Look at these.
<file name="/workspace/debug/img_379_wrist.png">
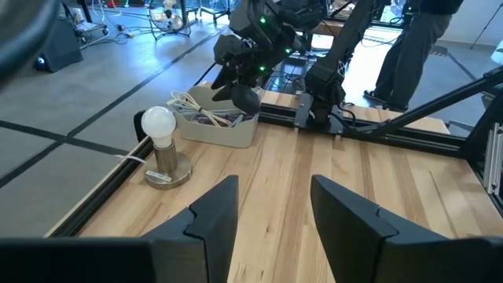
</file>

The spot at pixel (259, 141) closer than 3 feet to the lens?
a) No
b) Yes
b) Yes

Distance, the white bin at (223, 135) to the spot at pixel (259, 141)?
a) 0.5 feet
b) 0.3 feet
b) 0.3 feet

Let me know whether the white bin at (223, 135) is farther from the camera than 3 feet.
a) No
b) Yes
a) No

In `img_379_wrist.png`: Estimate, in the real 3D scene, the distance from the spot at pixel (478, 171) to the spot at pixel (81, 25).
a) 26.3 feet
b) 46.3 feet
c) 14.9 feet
c) 14.9 feet

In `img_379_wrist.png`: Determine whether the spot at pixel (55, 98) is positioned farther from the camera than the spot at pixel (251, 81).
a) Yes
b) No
a) Yes

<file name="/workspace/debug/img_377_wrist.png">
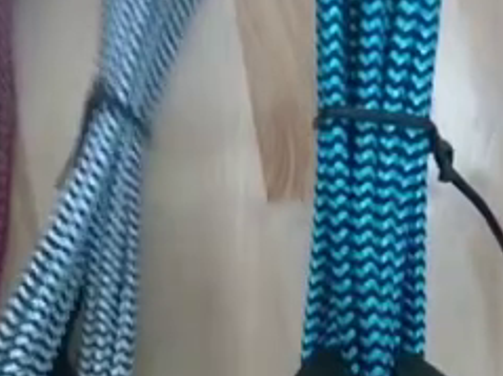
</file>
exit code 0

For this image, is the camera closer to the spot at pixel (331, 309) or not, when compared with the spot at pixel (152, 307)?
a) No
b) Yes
b) Yes

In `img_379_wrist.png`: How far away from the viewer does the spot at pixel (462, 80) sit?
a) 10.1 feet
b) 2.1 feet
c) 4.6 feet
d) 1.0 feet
a) 10.1 feet

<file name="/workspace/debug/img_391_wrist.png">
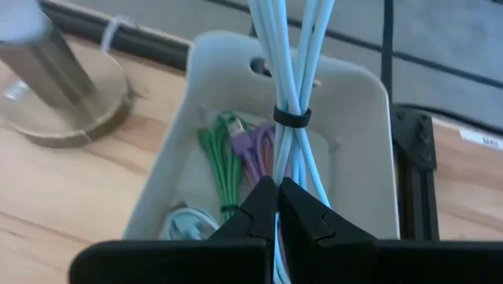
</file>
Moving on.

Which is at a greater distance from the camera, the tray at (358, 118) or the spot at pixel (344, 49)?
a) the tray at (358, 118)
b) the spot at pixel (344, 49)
b) the spot at pixel (344, 49)

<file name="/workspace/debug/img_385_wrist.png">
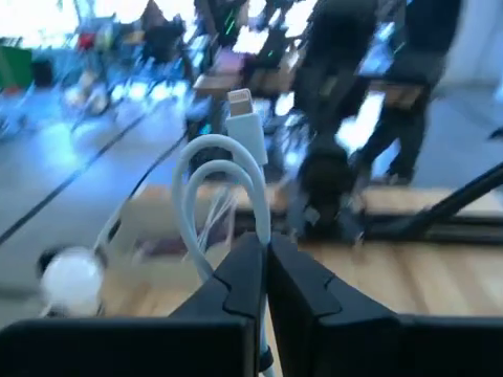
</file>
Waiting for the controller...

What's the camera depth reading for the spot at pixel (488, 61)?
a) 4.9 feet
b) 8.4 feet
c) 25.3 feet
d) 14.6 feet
d) 14.6 feet

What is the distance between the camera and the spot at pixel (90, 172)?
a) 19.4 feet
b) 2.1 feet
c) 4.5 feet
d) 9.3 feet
d) 9.3 feet

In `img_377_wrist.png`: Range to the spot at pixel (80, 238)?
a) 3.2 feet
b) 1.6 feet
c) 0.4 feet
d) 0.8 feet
c) 0.4 feet

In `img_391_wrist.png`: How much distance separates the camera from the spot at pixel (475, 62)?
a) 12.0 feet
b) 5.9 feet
b) 5.9 feet

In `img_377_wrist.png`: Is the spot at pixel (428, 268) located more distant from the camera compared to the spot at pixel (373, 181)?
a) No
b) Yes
b) Yes

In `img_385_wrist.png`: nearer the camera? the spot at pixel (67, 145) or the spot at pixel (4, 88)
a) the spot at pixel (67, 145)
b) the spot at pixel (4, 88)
a) the spot at pixel (67, 145)

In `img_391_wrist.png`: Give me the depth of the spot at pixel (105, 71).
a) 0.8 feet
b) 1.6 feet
a) 0.8 feet

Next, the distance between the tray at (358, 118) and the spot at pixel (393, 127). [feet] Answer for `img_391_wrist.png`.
0.2 feet

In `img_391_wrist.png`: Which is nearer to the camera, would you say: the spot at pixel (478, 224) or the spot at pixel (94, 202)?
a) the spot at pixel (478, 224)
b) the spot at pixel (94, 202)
b) the spot at pixel (94, 202)

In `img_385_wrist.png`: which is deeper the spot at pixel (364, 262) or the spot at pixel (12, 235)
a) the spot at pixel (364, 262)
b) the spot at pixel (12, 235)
b) the spot at pixel (12, 235)

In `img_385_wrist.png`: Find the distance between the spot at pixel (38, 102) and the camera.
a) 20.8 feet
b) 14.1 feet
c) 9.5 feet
b) 14.1 feet

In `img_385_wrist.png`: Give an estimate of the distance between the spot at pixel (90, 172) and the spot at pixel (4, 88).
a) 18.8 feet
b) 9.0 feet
b) 9.0 feet

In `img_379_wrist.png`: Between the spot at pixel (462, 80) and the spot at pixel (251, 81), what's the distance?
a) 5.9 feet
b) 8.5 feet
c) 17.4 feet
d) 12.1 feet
d) 12.1 feet

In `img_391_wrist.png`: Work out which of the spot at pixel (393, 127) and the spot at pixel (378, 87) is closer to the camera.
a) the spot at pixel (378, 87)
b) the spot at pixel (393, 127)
a) the spot at pixel (378, 87)

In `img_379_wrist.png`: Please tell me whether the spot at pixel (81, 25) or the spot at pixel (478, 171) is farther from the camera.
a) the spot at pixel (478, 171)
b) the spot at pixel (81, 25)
b) the spot at pixel (81, 25)

